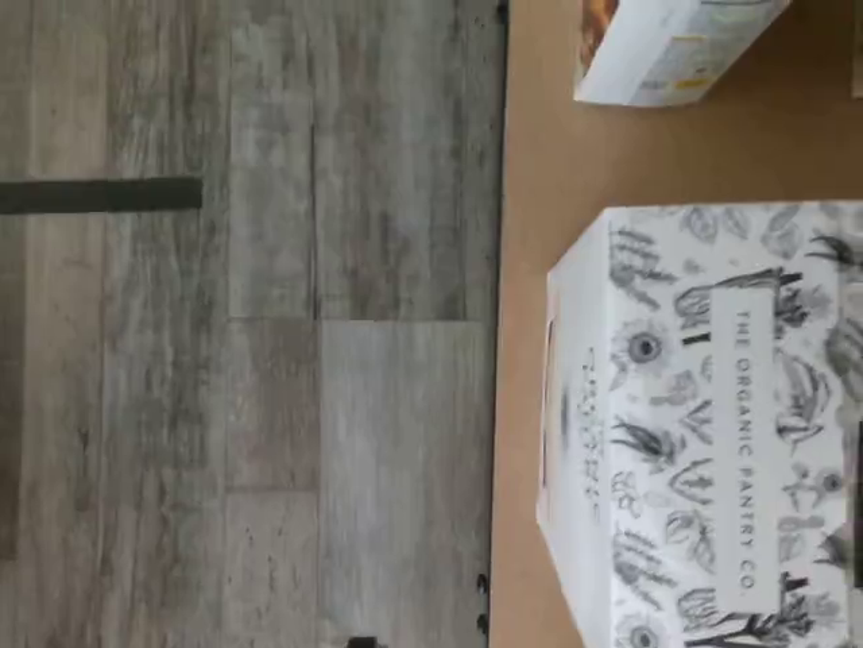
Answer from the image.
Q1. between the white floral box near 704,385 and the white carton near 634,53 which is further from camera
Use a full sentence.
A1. Given the white floral box near 704,385 and the white carton near 634,53, the farther one from the lens is the white carton.

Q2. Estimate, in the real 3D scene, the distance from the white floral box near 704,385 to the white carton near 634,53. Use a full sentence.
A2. The Euclidean distance from the white floral box near 704,385 to the white carton near 634,53 measures 16.6 cm.

